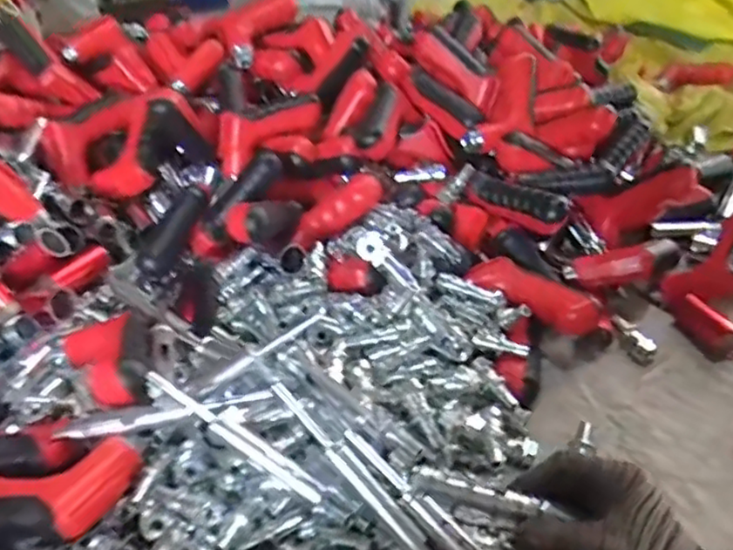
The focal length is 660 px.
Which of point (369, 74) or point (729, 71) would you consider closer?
point (369, 74)

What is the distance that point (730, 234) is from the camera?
0.676m

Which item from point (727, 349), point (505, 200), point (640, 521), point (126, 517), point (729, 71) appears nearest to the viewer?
point (640, 521)

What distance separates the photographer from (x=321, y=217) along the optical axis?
0.695 meters

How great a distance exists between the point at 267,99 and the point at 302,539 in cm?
59.3

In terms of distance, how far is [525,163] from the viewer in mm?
710

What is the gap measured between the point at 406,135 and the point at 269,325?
31.4cm

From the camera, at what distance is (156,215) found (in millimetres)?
758

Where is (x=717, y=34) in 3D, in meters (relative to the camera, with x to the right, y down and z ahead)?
(0.695, -0.476, 1.293)

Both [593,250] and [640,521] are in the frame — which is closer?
[640,521]

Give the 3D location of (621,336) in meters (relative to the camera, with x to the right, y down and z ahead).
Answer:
(0.239, 0.058, 0.613)

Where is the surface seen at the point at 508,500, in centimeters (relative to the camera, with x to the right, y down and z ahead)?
(9.0, 14.2, 41.5)

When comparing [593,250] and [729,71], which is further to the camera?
[729,71]

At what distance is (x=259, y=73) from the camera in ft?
2.849

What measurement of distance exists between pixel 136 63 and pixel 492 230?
1.619 ft

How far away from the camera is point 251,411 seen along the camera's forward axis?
48.2 cm

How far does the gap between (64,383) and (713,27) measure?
1.321m

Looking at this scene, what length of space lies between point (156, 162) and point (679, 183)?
1.898 feet

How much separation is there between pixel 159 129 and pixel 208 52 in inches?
5.49

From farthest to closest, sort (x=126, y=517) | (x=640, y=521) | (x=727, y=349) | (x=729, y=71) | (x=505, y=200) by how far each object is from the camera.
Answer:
1. (x=729, y=71)
2. (x=505, y=200)
3. (x=727, y=349)
4. (x=126, y=517)
5. (x=640, y=521)

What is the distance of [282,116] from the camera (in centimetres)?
77.3

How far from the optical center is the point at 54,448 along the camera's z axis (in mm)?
474

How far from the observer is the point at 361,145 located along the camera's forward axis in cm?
70.3
